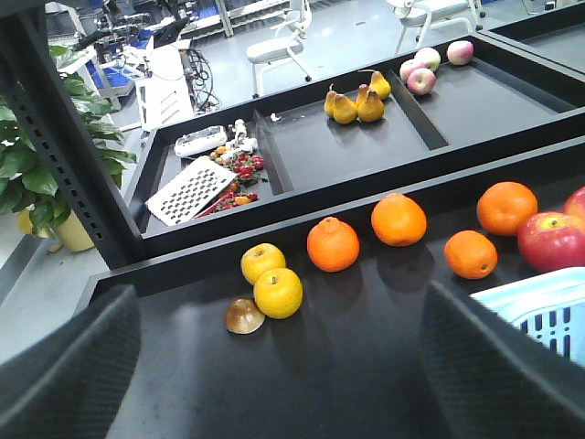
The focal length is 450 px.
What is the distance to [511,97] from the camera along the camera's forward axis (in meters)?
1.21

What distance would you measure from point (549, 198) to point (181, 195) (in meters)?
0.82

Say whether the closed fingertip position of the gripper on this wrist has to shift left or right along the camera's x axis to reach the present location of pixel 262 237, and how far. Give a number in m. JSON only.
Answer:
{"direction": "left", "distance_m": 0.038}

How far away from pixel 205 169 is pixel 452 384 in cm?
114.4

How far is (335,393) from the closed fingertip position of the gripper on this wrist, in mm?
546

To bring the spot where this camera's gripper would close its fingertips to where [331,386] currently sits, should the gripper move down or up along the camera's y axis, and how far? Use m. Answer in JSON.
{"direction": "down", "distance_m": 0.224}

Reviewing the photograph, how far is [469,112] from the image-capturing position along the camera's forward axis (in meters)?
1.20

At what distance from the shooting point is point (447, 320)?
0.10 meters

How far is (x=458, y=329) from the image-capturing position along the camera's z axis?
10.0 centimetres

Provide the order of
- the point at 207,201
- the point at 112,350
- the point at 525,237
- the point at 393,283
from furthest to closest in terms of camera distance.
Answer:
the point at 207,201 → the point at 393,283 → the point at 525,237 → the point at 112,350

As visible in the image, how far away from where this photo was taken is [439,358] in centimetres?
11.1

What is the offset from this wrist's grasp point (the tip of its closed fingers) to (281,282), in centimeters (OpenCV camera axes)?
(-0.3, 10.2, 61.0)

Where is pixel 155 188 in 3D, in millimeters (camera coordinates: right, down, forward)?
(-361, -33, 1293)

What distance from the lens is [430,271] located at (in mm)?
757

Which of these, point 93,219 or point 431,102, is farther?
point 431,102

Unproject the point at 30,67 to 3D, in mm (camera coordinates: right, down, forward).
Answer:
(-394, -208, 716)

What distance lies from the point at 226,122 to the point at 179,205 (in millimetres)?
490

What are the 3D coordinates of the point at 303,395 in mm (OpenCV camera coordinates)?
(27, 266, 622)

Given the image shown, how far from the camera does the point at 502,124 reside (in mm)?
1102

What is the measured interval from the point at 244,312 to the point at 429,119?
696 mm

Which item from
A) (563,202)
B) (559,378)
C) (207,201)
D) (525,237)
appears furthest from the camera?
(207,201)

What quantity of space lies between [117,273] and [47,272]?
1.77 meters

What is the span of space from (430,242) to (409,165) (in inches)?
7.45

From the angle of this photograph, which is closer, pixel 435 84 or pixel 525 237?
pixel 525 237

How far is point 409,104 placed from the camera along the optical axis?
1.27 m

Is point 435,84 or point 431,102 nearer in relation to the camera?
point 431,102

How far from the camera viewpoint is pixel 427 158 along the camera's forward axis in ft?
3.05
